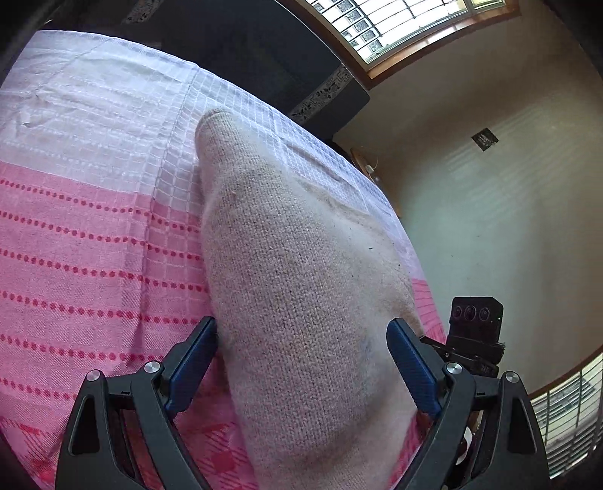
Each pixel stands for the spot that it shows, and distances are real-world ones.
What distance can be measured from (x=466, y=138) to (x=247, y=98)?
6.032 feet

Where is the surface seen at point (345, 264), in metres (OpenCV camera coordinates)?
(0.021, 0.005, 0.115)

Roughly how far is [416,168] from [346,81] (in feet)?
3.114

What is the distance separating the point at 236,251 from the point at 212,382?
7.0 centimetres

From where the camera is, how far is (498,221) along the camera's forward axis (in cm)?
114.5

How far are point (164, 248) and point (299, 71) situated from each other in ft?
3.700

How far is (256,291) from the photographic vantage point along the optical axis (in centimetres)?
9.1

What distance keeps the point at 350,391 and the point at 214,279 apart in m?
0.079

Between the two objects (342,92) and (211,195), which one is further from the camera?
(342,92)

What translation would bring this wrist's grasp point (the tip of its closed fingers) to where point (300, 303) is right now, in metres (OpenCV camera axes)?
(-0.001, -0.016, -0.041)

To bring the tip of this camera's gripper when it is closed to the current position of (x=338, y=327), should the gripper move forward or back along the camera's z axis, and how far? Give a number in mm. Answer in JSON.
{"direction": "back", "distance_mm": 38}

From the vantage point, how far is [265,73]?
0.750 metres

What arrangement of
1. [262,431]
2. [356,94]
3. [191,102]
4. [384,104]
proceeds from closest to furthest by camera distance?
1. [262,431]
2. [191,102]
3. [356,94]
4. [384,104]

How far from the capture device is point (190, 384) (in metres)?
0.074

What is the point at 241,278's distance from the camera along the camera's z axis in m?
0.094

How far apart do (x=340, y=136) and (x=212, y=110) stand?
1543mm

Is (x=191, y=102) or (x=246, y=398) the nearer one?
(x=246, y=398)

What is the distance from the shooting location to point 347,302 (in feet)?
0.335

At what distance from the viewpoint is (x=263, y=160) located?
0.381 feet

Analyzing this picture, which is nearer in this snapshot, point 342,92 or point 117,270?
point 117,270

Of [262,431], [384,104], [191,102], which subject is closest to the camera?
[262,431]

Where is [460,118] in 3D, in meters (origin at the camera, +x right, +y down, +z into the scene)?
(1.303, -1.126, 1.330)

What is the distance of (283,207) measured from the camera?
0.106 metres

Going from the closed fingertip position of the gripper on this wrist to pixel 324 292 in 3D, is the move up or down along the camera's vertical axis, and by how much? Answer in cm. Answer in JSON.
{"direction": "up", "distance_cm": 1.9}

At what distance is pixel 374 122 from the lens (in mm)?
1427

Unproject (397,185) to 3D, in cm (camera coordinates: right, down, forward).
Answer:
(76.3, -56.1, 168.8)

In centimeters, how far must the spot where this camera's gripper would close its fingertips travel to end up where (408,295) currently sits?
12.1
